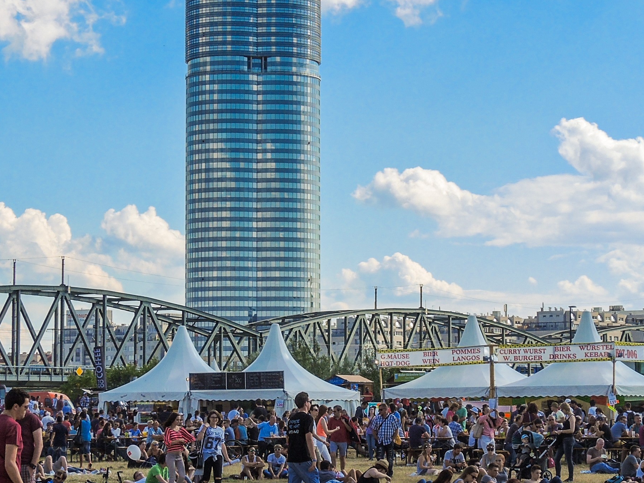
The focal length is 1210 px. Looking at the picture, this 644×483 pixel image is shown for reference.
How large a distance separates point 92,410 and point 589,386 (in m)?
17.9

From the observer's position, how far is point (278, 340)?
47790mm

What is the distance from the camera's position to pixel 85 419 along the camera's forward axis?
106 feet

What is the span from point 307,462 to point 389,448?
1230 centimetres

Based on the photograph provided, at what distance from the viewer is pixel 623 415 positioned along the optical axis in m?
31.7

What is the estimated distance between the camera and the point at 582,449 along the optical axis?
28242mm

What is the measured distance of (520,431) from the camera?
26265 mm

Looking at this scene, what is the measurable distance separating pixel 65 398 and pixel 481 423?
2485 centimetres

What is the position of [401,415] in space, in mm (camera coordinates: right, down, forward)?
(2326, 5039, 35160)

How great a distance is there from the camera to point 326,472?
22094 millimetres

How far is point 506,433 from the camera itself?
99.8ft

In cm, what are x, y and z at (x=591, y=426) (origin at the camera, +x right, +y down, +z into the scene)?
(650, 446, 2903)

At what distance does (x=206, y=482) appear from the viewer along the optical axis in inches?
811

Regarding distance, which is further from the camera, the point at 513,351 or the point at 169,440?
the point at 513,351

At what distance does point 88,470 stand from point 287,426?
12919mm

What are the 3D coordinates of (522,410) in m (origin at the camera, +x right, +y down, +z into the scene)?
(6.20, 5.23, 37.26)

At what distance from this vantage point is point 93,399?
65.6 m

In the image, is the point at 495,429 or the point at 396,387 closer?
the point at 495,429

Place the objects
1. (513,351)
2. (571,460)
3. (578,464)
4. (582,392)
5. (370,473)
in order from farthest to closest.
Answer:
(513,351) > (582,392) > (578,464) > (571,460) > (370,473)

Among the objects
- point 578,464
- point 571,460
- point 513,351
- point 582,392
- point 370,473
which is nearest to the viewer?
point 370,473

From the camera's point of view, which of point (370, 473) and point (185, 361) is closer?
point (370, 473)

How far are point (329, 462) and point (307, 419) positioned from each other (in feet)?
22.6

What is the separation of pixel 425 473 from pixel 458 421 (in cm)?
973
